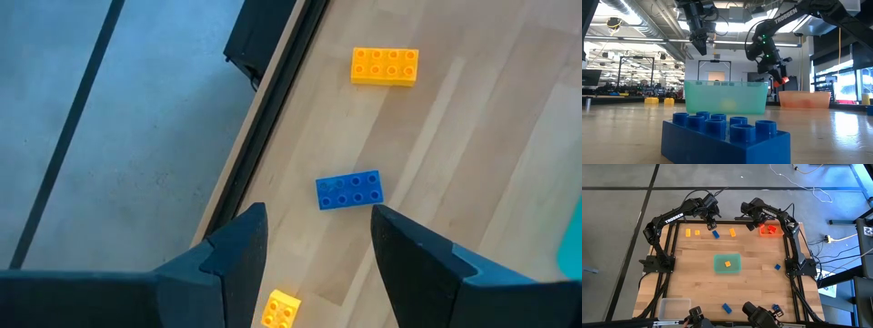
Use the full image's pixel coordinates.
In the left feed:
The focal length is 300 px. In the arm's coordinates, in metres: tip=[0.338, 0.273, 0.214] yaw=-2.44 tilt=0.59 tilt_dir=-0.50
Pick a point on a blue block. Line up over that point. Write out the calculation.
Blue block: at (350, 189)
Where the gripper would land: (352, 222)
Error right in the picture ≈ 0.002 m
Error up in the picture ≈ 0.033 m
Picture right, in the arm's axes = (cos(yaw), sin(yaw)) = (cos(-2.44), sin(-2.44)) = (-0.764, -0.645)
Picture up, in the arm's axes = (-sin(yaw), cos(yaw)) = (0.645, -0.764)
Move = error right * picture right + error up * picture up = 0.002 * (-0.764, -0.645) + 0.033 * (0.645, -0.764) = (0.020, -0.027) m
Target = tip + move = (0.338, 0.273) + (0.020, -0.027) = (0.358, 0.246) m
Length of the move = sqrt(0.020^2 + (-0.027)^2) = 0.034 m
Lined up to begin with (within 0.02 m)? 0.034 >= 0.02, so no
